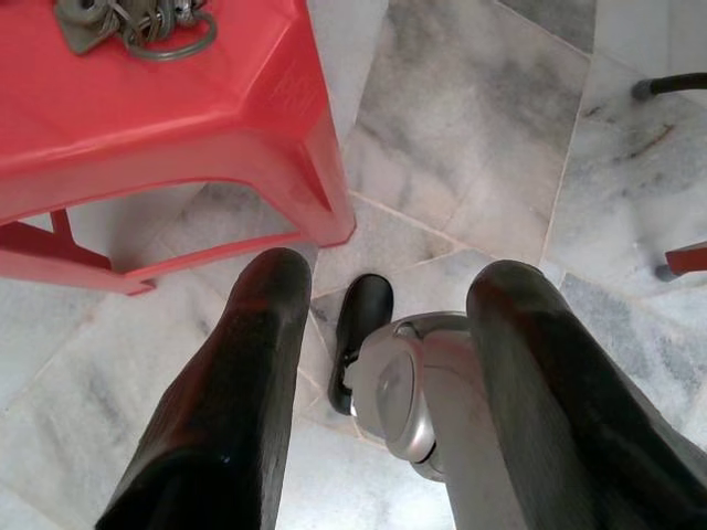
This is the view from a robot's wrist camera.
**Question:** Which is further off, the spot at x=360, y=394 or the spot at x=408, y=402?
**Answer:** the spot at x=360, y=394

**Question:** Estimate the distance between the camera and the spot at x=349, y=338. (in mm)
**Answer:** 619 millimeters

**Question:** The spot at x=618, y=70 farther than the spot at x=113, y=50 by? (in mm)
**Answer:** 501 millimeters

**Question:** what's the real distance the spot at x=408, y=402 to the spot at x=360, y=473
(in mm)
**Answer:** 423 millimeters

